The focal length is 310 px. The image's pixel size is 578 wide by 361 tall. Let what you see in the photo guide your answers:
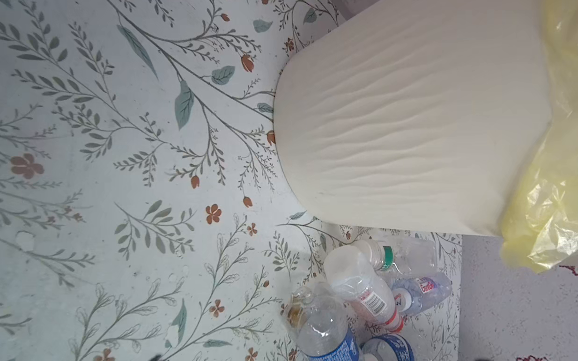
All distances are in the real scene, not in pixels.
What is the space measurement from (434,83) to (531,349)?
0.757 m

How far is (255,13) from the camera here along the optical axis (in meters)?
0.355

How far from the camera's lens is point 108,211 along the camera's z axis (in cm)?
24.1

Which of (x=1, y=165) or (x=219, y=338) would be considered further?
(x=219, y=338)

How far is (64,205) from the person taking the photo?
22.4cm

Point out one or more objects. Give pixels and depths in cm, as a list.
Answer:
- bin [413,139]: 23.2 cm

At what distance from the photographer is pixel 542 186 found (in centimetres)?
17.9

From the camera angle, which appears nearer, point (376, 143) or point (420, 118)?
point (420, 118)

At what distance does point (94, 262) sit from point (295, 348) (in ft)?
0.720

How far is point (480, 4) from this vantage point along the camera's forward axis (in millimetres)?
191

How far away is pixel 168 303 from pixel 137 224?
64mm

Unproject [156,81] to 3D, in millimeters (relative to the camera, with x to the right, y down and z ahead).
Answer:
(-105, -74, 274)

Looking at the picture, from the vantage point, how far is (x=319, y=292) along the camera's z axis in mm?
343

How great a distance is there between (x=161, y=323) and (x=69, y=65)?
0.184 m

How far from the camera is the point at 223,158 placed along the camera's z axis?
1.010 feet

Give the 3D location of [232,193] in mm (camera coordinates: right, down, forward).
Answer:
(-53, 12, 311)

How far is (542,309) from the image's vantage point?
0.650 m
